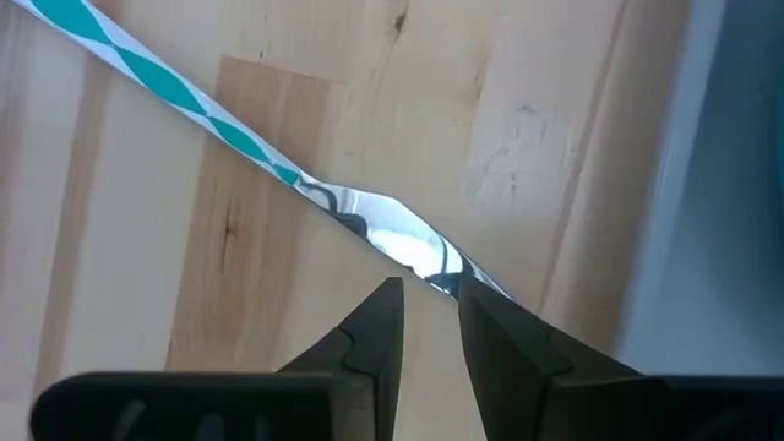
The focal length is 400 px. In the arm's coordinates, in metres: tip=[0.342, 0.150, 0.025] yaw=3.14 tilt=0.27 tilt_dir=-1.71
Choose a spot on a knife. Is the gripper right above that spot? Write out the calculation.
Knife: pixel (381, 233)
Spot straight below the gripper: (420, 264)
Error right in the image ~ -0.015 m
Error up in the image ~ 0.012 m
Image right, in the arm's axes = (cos(yaw), sin(yaw)) = (cos(3.14), sin(3.14)) = (-1.000, 0.002)
Image up, in the arm's axes = (-sin(yaw), cos(yaw)) = (-0.002, -1.000)
Move = error right * image right + error up * image up = -0.015 * (-1.000, 0.002) + 0.012 * (-0.002, -1.000) = (0.015, -0.012) m
Target = tip + move = (0.342, 0.150) + (0.015, -0.012) = (0.357, 0.138) m
Length of the move = sqrt(0.015**2 + (-0.012)**2) = 0.019 m
Lined up (within 0.02 m)? 0.019 < 0.02, so yes
